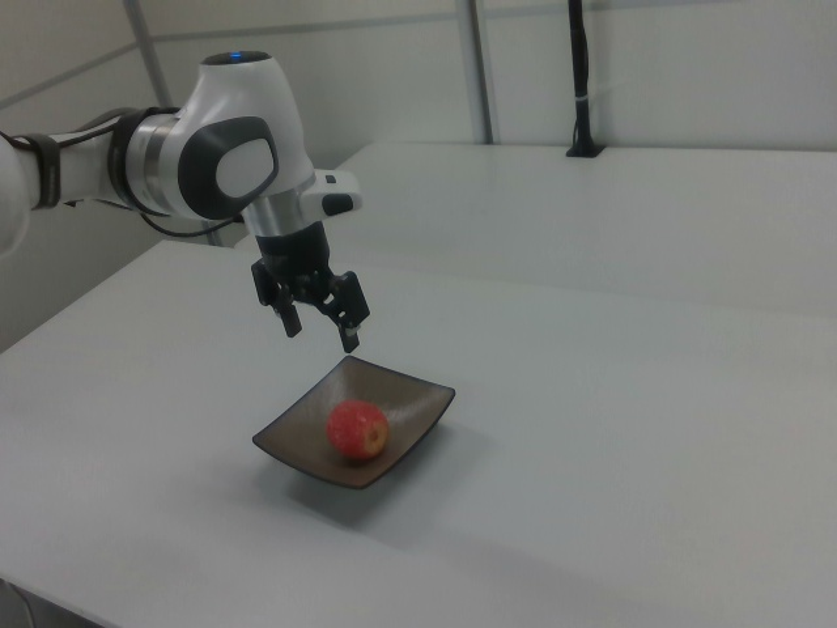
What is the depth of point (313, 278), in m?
0.885
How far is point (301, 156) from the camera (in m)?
0.818
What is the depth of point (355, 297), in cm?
88.3
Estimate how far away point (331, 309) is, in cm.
89.9
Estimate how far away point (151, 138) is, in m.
0.728
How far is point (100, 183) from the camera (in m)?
0.757
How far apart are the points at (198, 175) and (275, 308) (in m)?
0.278
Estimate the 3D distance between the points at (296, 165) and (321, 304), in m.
0.164
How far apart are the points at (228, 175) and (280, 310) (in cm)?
26.3
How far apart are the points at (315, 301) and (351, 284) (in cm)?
4.9
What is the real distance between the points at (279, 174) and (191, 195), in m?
0.112
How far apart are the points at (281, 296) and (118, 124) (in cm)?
26.5
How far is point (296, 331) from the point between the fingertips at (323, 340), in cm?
4.4
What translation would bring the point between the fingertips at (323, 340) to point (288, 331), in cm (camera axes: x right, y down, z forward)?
-4.5, -1.1, 1.1
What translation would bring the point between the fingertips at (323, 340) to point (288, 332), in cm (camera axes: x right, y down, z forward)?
-4.5, -0.9, 1.3
